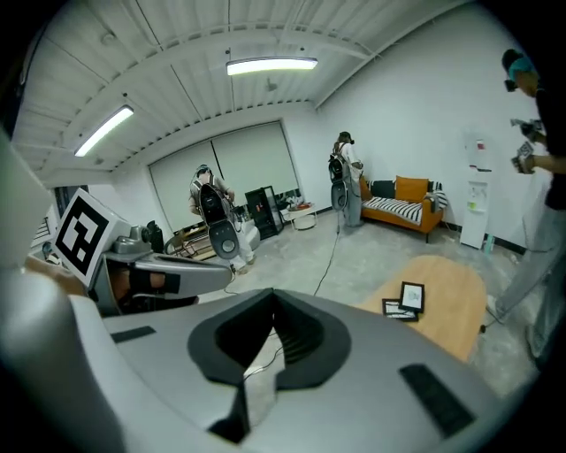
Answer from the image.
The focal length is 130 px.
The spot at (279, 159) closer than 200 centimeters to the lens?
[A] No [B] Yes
A

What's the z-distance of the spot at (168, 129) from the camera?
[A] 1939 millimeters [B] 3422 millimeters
A

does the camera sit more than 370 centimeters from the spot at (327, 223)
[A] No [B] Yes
A

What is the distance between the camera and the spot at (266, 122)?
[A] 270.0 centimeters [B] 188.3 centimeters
A

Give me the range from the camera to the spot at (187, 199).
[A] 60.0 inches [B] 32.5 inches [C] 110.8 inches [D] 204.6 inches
C

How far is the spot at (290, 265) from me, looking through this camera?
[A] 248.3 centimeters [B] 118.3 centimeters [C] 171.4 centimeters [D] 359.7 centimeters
C

